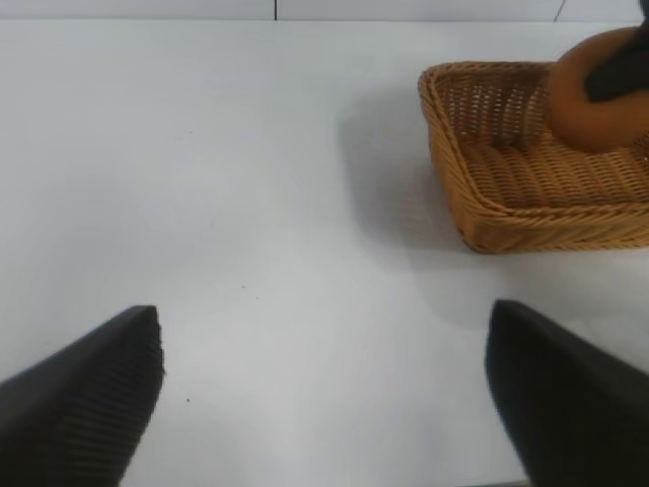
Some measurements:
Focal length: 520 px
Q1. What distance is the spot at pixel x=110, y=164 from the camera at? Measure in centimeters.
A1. roughly 48.8 centimeters

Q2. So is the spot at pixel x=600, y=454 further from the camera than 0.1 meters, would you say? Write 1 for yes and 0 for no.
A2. 0

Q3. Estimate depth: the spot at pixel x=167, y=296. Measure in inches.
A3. roughly 16.0 inches

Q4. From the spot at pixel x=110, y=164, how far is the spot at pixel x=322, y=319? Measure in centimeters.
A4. roughly 25.1 centimeters

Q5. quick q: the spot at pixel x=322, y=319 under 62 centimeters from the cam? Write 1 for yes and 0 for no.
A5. 1

